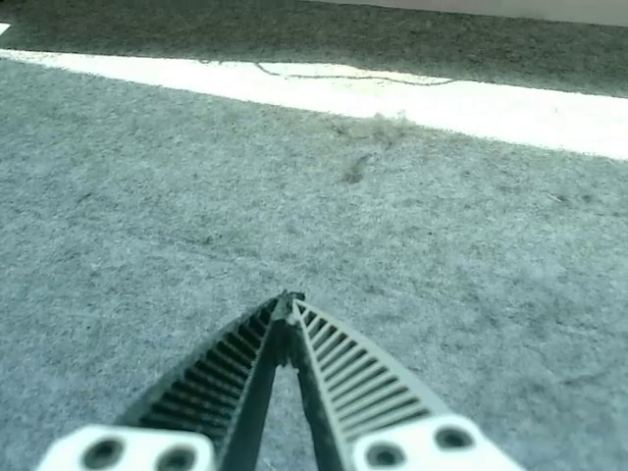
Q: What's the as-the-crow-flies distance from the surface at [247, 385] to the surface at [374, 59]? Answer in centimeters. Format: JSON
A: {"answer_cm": 32.1}
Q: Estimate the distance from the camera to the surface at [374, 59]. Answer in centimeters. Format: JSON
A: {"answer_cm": 35.8}
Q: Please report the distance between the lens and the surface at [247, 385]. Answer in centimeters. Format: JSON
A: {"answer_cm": 9.5}
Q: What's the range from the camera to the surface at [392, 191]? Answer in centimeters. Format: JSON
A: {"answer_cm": 26.4}
